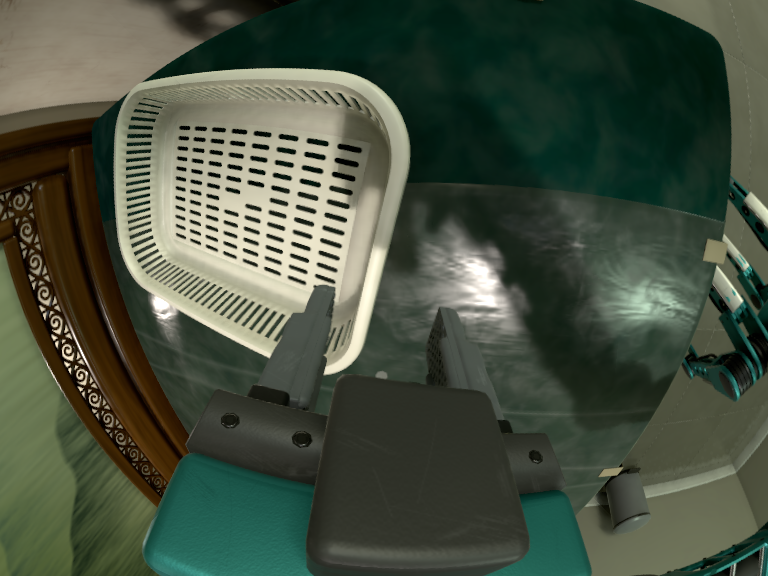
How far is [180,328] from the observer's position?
40.4 cm

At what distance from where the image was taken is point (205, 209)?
29.3 centimetres

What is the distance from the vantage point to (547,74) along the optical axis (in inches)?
6.53

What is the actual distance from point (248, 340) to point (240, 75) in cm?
22.6

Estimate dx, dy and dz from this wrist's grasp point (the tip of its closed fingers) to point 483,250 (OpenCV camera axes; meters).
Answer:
(0.083, -0.047, 0.081)

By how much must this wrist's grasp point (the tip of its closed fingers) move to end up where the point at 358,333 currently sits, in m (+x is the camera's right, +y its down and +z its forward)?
(-0.018, 0.017, 0.061)

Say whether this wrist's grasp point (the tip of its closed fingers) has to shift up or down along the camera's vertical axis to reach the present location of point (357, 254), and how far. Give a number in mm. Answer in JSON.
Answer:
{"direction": "up", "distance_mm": 46}

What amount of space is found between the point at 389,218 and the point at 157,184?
32.3 cm

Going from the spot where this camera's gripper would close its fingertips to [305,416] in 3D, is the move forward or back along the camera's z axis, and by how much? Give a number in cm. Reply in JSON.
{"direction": "back", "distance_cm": 9.1}

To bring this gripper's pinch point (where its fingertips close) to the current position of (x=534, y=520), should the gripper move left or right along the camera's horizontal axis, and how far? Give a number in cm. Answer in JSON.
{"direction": "right", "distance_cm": 3.5}

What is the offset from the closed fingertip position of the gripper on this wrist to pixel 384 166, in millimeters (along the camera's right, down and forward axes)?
(1, -114, 70)

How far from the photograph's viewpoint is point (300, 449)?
0.058 meters

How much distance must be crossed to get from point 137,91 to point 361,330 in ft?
1.070

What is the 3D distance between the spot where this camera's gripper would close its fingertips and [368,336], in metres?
0.151

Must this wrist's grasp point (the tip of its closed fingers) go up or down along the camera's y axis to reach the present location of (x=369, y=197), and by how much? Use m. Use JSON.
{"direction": "up", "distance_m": 0.091}

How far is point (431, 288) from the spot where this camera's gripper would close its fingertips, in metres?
0.117

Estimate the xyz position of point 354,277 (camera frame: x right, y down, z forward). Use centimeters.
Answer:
(-2.7, -1.0, 27.7)

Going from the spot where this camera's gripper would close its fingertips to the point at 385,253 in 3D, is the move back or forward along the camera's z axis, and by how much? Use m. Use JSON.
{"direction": "forward", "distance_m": 0.033}

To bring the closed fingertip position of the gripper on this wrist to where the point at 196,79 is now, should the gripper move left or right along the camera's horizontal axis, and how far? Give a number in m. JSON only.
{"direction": "left", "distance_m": 0.150}

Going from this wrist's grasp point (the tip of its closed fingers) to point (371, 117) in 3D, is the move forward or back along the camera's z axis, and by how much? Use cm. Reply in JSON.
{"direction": "forward", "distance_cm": 4.0}
